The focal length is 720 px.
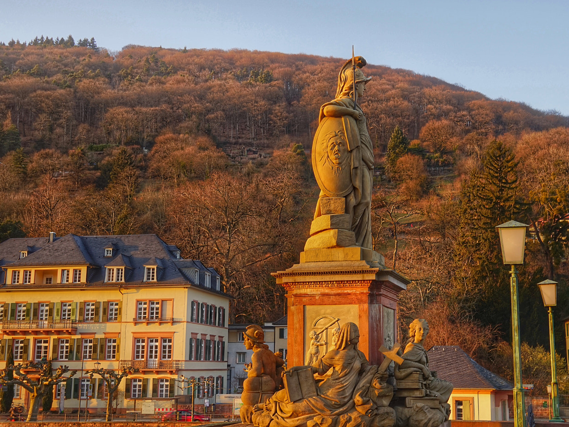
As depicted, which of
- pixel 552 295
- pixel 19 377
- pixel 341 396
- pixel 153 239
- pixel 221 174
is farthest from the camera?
pixel 221 174

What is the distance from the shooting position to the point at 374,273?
31.8 ft

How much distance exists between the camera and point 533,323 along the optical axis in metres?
49.7

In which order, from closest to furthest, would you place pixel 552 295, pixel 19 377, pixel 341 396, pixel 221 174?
1. pixel 341 396
2. pixel 552 295
3. pixel 19 377
4. pixel 221 174

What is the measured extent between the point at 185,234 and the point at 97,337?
49.5 ft

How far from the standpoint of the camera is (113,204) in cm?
6840

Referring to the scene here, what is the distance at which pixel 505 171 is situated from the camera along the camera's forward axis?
55.5 meters

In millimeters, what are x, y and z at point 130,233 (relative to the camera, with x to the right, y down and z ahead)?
(-13378, 1747, 63863)

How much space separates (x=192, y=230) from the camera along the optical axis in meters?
59.8

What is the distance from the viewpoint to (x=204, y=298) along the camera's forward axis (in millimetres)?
48880

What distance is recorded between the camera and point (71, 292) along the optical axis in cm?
4812

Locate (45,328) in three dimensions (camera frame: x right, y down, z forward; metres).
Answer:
(-15.20, 7.35, 47.19)

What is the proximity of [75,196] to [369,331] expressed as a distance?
69.4 meters

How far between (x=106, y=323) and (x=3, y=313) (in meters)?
7.45

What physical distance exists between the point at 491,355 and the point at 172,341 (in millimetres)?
21036

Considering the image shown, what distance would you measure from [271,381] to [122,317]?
3870 cm

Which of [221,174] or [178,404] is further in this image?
[221,174]

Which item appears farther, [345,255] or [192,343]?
[192,343]

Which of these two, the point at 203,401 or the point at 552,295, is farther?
the point at 203,401

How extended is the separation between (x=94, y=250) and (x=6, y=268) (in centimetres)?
574

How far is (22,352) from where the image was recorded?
157 feet

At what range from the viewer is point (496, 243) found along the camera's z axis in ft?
168

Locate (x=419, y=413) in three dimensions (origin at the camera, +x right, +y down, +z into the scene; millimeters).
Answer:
(1646, 2437, 8670)
